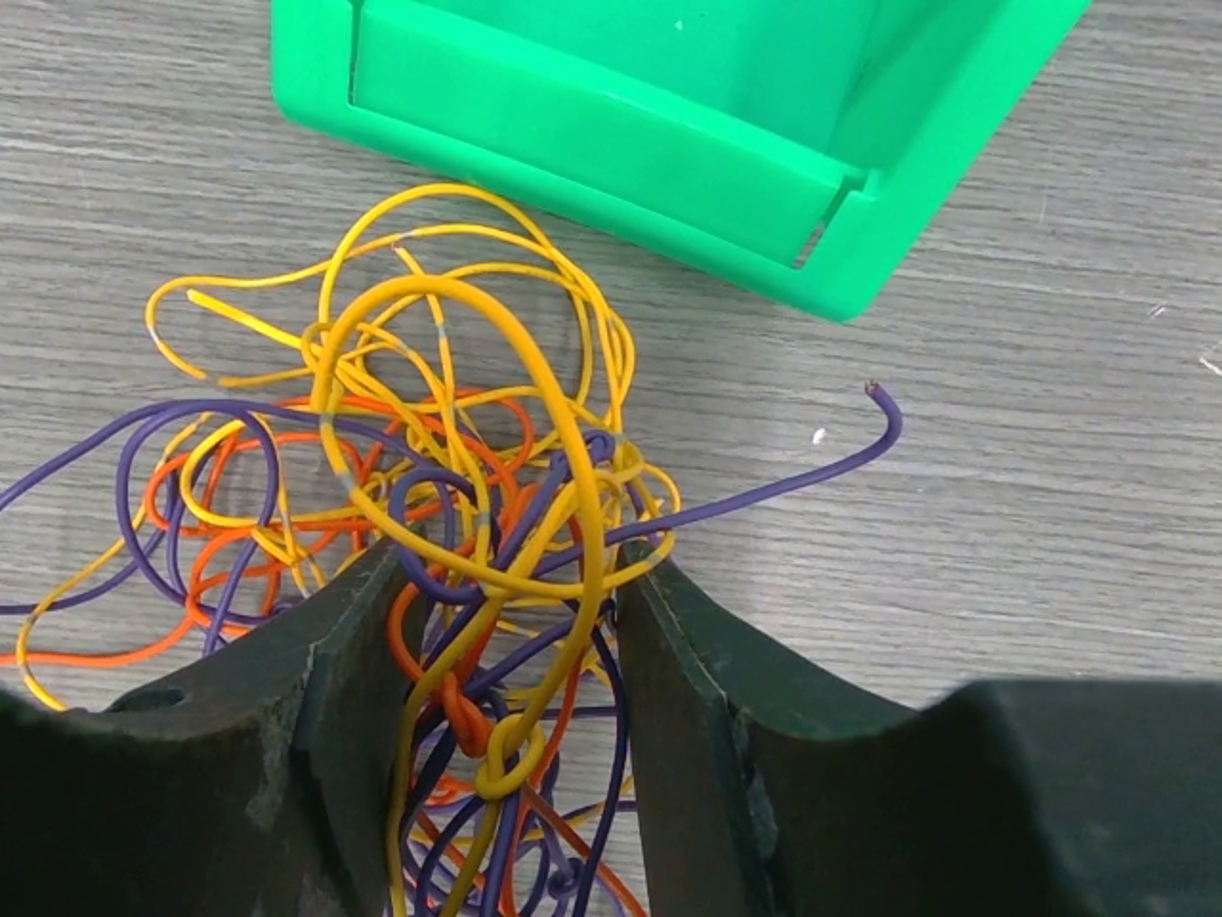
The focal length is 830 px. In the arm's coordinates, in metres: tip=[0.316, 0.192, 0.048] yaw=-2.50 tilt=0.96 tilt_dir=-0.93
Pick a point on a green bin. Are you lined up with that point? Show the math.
Green bin: at (757, 132)
Going straight down, the gripper lands at: (516, 554)
Offset right in the image ≈ 0.041 m
Offset up in the image ≈ 0.074 m
Image right, in the arm's axes = (cos(yaw), sin(yaw)) = (cos(-2.50), sin(-2.50)) = (-0.801, -0.598)
Image up, in the arm's axes = (-sin(yaw), cos(yaw)) = (0.598, -0.801)
Move = offset right × image right + offset up × image up = 0.041 × (-0.801, -0.598) + 0.074 × (0.598, -0.801) = (0.011, -0.084) m
Target = tip + move = (0.316, 0.192) + (0.011, -0.084) = (0.327, 0.108) m
Length of the move = √(0.011² + (-0.084)²) = 0.085 m
Lined up (within 0.02 m)? 0.085 ≥ 0.02, so no
